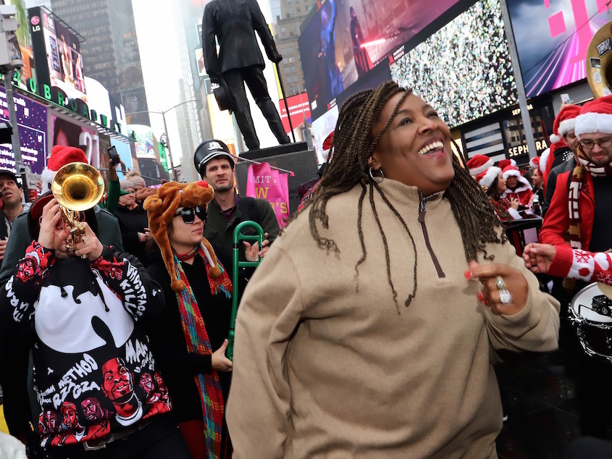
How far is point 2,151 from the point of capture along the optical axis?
28.4m

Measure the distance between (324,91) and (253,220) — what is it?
54190 mm

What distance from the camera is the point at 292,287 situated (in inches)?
67.0

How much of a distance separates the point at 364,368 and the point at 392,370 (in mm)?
83

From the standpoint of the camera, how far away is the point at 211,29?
7.72m

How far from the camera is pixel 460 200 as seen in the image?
2.02 metres

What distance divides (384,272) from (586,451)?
2.97 feet

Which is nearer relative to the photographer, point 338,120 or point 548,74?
point 338,120

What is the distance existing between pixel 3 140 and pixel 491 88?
24.9 m

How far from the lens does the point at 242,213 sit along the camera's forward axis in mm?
4531

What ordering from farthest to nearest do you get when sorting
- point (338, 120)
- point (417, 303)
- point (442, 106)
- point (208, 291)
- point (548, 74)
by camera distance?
point (442, 106), point (548, 74), point (208, 291), point (338, 120), point (417, 303)

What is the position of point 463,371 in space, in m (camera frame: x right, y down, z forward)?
(0.47, 0.42, 1.71)

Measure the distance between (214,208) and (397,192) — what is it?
293cm

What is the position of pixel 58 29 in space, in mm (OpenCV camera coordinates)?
(-20083, -16239, 46953)

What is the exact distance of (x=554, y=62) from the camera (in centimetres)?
2143

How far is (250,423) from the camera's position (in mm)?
1689

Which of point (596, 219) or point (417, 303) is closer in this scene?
point (417, 303)

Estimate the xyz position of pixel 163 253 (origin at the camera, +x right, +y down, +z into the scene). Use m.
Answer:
(-0.78, 0.13, 3.15)

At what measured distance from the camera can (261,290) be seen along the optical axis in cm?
174

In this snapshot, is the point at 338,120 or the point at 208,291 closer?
the point at 338,120

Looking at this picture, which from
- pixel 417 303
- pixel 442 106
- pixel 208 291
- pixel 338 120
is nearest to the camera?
pixel 417 303

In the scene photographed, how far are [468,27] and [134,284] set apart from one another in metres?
27.8

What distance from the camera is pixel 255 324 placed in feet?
5.65
